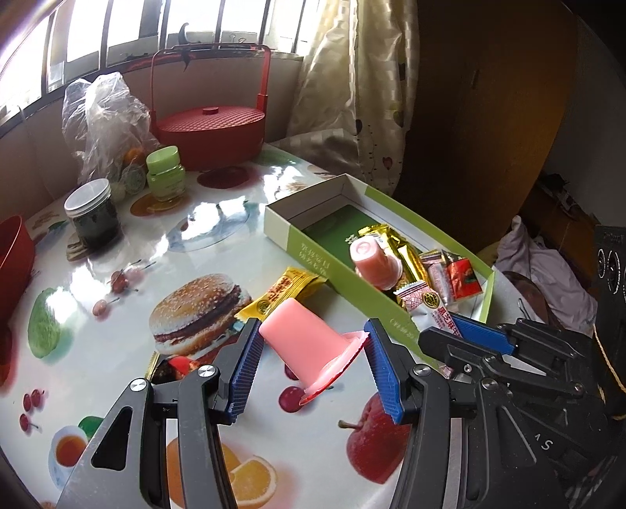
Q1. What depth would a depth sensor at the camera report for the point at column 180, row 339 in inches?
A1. 6.5 inches

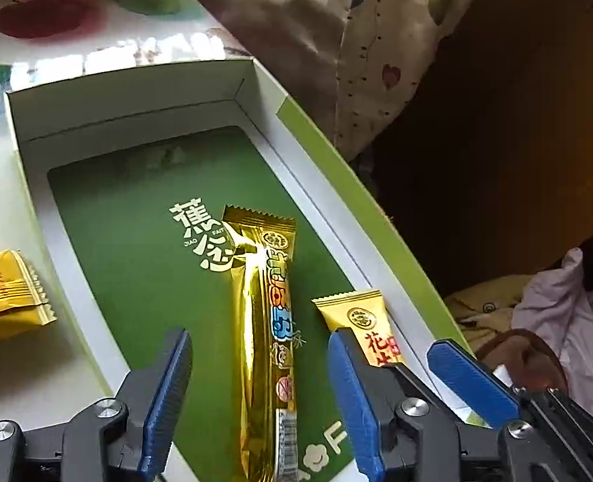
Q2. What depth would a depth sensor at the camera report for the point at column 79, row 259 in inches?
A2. 5.3 inches

